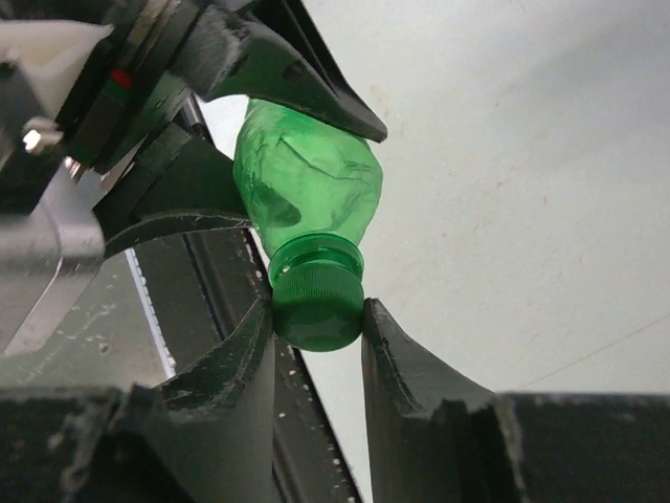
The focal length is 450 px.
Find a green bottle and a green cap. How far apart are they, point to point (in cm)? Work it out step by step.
Green bottle: pixel (308, 175), depth ≈ 16.3 cm
Green cap: pixel (317, 290), depth ≈ 13.1 cm
Offset across the image ≈ 3.9 cm
Depth offset = 16.3 - 13.1 = 3.2 cm
Straight-line distance = √(offset across the image² + depth offset²) = √(3.9² + 3.2²) = 5.0 cm
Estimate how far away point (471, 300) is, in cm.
37.0
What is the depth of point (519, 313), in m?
0.358
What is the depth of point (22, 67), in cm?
9.1
